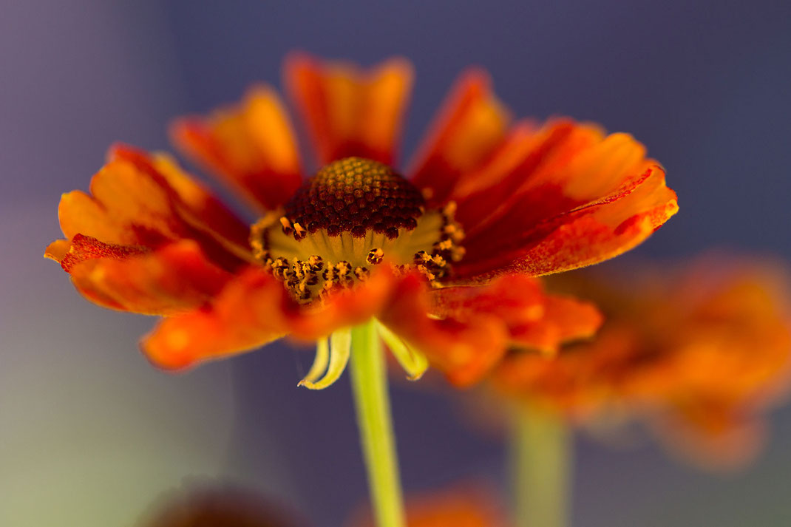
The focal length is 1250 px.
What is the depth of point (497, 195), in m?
0.111
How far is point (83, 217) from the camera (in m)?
0.095
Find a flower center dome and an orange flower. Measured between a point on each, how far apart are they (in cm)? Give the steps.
Flower center dome: at (354, 230), depth ≈ 10.4 cm
Orange flower: at (360, 225), depth ≈ 10.4 cm
Offset across the image ≈ 0.1 cm
Depth offset = 10.4 - 10.4 = 0.0 cm
Straight-line distance = √(offset across the image² + depth offset²) = √(0.1² + 0.0²) = 0.1 cm
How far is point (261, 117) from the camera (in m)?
0.124
